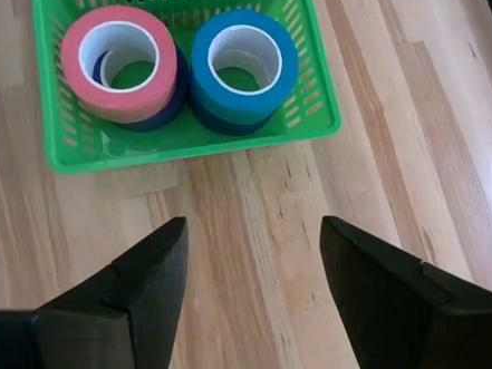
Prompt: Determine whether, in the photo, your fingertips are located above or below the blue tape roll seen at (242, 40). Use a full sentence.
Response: The fingertips appear below the blue tape roll seen at (242, 40) in the photo.

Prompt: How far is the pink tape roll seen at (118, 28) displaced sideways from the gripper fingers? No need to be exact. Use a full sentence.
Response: The horizontal offset in the image from the tool tip to the pink tape roll seen at (118, 28) is 0.07 m to the left.

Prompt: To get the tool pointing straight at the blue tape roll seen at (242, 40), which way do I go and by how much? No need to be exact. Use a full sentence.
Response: You point straight at the blue tape roll seen at (242, 40) after moving 0.00 m to the left and 0.05 m up.

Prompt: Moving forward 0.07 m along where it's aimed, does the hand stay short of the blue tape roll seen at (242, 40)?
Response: Yes

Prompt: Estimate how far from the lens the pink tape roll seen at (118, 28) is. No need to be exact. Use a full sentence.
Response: The pink tape roll seen at (118, 28) sits 0.20 m from the camera.

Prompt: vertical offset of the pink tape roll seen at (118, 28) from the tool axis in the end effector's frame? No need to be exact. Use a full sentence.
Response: Seen from the wrist camera, the pink tape roll seen at (118, 28) sits off the gripper axis vertically, at 0.06 m up.

